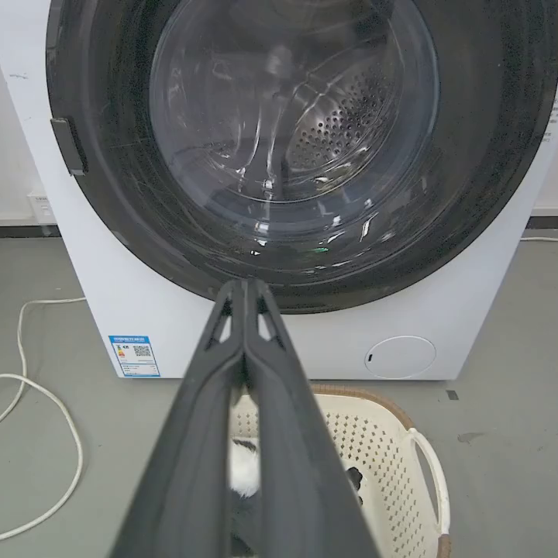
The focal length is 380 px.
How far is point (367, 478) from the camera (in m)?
0.513
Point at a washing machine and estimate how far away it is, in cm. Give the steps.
Pixel: (304, 140)
Opposite edges: (46, 189), (539, 189)
Apparent size = 539 - 46 = 493 px
Real size ~ 58.5 cm
Distance = focal length * real size / apparent size = 380 * 58.5 / 493 = 45.1 cm
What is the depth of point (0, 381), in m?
0.729
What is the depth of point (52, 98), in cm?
36.7
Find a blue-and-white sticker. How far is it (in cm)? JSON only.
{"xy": [132, 346], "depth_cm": 62.4}
